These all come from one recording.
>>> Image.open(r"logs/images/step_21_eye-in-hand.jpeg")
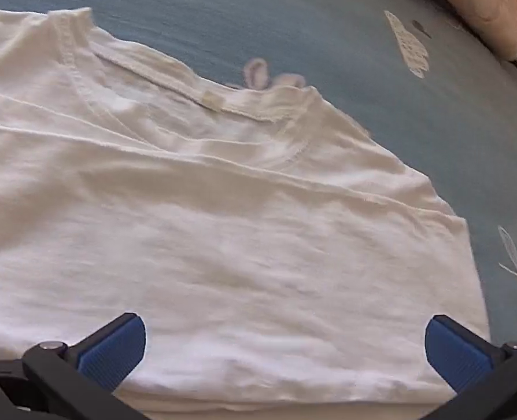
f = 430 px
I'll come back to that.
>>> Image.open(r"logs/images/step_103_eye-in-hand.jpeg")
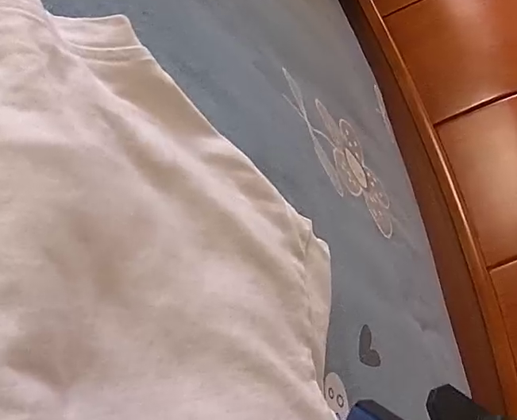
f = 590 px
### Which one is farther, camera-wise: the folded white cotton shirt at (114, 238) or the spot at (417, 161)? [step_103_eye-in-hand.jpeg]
The spot at (417, 161)

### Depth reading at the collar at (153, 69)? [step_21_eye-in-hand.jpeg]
Around 0.25 m

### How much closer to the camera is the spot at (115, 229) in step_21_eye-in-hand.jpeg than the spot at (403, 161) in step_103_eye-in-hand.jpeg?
0.77 m

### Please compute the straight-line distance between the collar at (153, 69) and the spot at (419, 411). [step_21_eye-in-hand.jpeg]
Around 0.26 m

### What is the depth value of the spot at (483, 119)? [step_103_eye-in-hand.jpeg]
Around 0.94 m

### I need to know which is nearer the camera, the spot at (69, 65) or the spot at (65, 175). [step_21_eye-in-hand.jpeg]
The spot at (65, 175)

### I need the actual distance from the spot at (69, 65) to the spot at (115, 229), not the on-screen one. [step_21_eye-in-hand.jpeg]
Around 0.11 m

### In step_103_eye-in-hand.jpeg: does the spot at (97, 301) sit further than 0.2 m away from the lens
No

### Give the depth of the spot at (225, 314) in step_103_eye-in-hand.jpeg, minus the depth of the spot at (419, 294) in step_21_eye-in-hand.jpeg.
-0.04 m

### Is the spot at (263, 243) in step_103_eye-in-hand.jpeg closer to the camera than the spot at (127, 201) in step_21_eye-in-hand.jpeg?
No

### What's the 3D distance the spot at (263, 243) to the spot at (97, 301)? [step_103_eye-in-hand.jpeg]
Around 0.12 m

